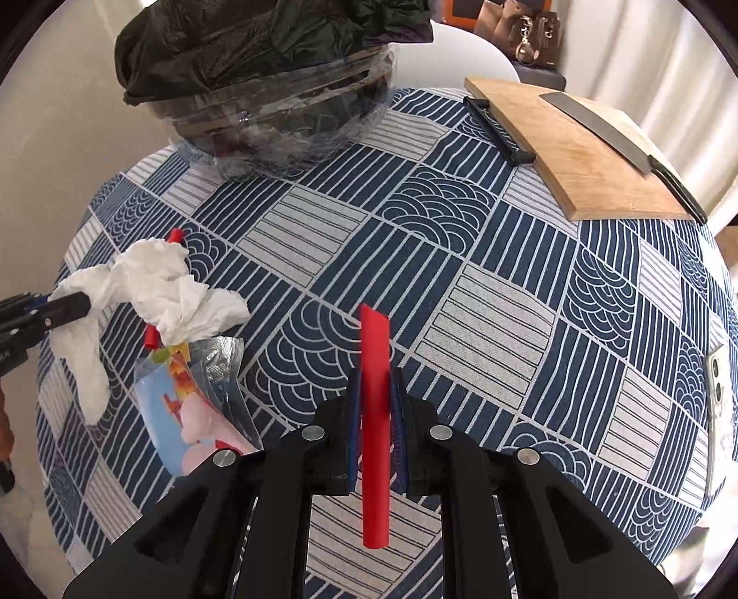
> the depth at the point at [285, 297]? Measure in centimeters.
around 18.2 centimeters
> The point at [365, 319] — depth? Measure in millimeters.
around 133 millimeters
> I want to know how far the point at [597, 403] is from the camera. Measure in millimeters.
around 138 millimeters
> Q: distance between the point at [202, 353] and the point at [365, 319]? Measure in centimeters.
around 9.6 centimeters
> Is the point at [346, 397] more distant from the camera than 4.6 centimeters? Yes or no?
yes
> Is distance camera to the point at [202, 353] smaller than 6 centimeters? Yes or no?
no
